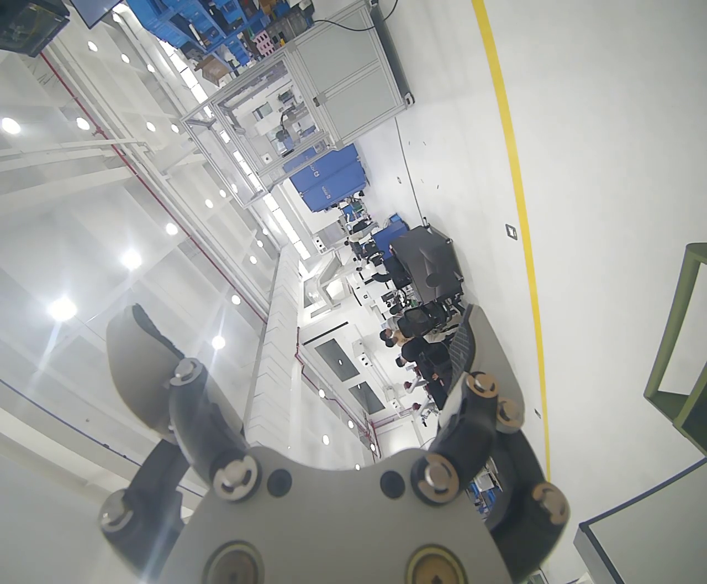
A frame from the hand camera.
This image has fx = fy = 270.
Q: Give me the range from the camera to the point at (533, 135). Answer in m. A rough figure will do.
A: 1.2 m
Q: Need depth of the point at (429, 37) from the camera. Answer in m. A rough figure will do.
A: 1.5 m
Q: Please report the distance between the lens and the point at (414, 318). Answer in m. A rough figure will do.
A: 3.8 m
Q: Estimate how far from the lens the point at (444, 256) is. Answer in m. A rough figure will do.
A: 3.1 m
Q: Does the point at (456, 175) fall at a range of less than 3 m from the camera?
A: yes
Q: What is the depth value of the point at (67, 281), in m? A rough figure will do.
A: 3.1 m
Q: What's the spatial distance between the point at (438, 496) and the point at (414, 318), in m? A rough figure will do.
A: 3.9 m
